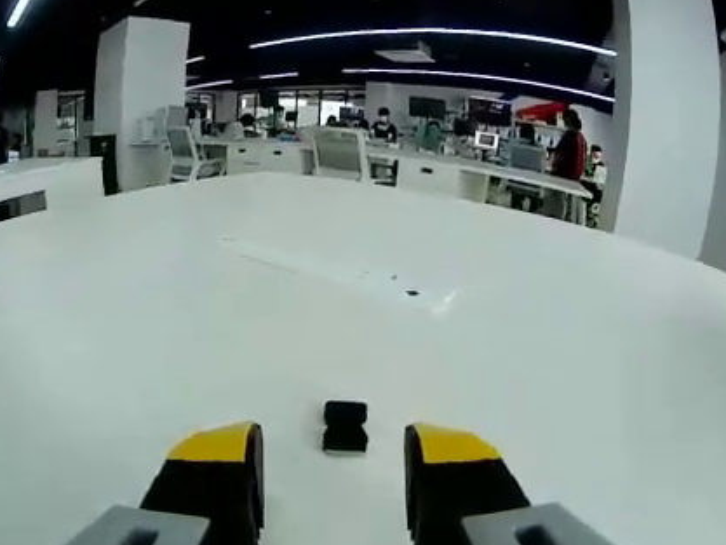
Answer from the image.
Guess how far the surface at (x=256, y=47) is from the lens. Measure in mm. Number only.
4673
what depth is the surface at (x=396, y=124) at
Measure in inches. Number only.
189.2
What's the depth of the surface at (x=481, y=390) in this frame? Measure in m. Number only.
0.211
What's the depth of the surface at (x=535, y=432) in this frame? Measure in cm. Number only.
17.6
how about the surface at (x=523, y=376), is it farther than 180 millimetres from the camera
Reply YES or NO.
YES
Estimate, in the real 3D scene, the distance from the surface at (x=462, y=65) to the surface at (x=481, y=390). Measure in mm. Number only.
5423
